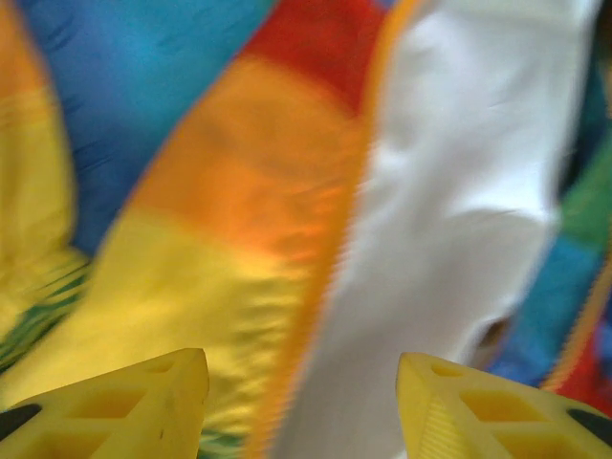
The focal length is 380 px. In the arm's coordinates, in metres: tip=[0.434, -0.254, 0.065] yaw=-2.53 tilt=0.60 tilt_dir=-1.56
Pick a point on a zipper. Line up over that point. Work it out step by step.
Zipper: at (279, 399)
Spot straight below the gripper: (263, 336)
Gap right in the picture ≈ 0.006 m
Gap up in the picture ≈ -0.023 m
Picture right, in the arm's axes = (cos(yaw), sin(yaw)) = (cos(-2.53), sin(-2.53)) = (-0.819, -0.574)
Picture up, in the arm's axes = (-sin(yaw), cos(yaw)) = (0.574, -0.819)
Move = gap right × picture right + gap up × picture up = 0.006 × (-0.819, -0.574) + (-0.023) × (0.574, -0.819) = (-0.018, 0.015) m
New position = tip + move = (0.434, -0.254) + (-0.018, 0.015) = (0.416, -0.239) m
Length of the move = √((-0.018)² + 0.015²) = 0.023 m
Lined up to begin with (within 0.02 m)? 0.023 ≥ 0.02, so no
